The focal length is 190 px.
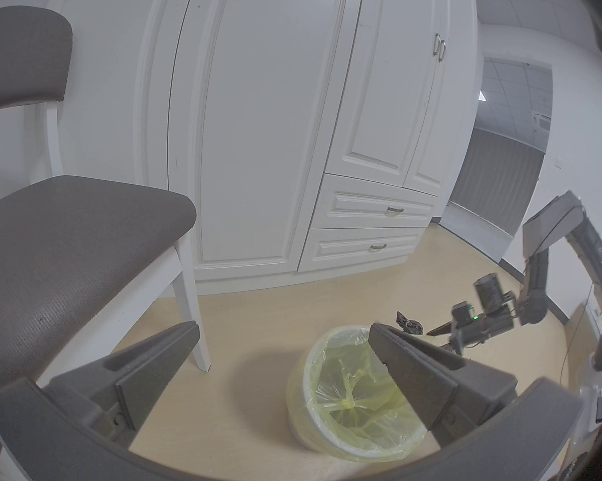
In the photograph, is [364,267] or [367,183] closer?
[367,183]

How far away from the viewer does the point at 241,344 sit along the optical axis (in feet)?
1.575

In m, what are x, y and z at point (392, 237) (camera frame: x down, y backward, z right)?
(-0.014, -0.862, 0.441)

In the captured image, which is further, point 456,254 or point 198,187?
point 456,254

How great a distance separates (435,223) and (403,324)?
7.597 feet

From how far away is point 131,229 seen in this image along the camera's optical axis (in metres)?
0.122

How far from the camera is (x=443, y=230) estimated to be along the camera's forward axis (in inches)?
82.53

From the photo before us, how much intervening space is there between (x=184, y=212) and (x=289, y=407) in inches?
12.34

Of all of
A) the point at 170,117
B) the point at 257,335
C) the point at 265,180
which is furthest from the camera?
the point at 257,335

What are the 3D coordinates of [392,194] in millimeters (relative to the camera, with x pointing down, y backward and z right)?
(-177, -695, 362)

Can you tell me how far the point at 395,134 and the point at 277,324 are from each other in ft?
2.415

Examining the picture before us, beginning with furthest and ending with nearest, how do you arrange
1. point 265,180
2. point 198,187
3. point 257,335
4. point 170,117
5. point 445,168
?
point 445,168 > point 257,335 > point 265,180 > point 198,187 > point 170,117

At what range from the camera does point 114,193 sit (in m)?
0.164

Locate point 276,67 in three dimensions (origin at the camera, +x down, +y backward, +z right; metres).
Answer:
(-0.378, -0.315, -0.045)

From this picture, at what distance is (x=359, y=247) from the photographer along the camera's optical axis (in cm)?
78.0

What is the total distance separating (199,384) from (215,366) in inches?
2.43

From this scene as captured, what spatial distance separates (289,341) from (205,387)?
266 mm

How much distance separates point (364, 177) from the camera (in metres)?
0.590

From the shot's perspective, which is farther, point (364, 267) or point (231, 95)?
point (364, 267)

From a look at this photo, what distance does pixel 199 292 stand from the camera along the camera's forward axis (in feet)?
1.871

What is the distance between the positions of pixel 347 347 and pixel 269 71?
58.8 centimetres

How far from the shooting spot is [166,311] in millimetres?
487

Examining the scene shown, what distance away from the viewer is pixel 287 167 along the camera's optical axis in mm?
462
